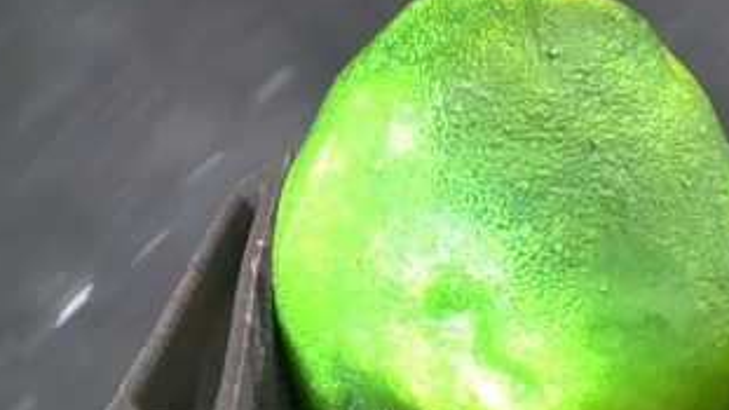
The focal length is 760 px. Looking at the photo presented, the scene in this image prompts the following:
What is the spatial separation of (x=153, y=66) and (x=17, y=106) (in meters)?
0.029

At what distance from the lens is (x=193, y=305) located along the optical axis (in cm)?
9.9

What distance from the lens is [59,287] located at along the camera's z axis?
0.578ft

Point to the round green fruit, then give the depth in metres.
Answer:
(516, 275), 0.077 metres

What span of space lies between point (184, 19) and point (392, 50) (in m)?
0.090

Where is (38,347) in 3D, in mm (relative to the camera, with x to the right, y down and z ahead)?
(-73, 32, 179)

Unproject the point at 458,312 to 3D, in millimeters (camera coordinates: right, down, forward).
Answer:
(10, 11, 80)

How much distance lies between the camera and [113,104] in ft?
0.552

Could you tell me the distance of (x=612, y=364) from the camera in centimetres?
7.8

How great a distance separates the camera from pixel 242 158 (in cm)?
17.5

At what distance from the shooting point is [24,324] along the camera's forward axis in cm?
17.7

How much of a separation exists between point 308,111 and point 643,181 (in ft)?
0.345

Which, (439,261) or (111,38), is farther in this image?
(111,38)

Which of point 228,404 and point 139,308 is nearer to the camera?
point 228,404

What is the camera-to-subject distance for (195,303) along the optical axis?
100 millimetres

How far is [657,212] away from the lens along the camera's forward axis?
8.0 cm

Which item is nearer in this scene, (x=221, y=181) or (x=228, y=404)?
(x=228, y=404)
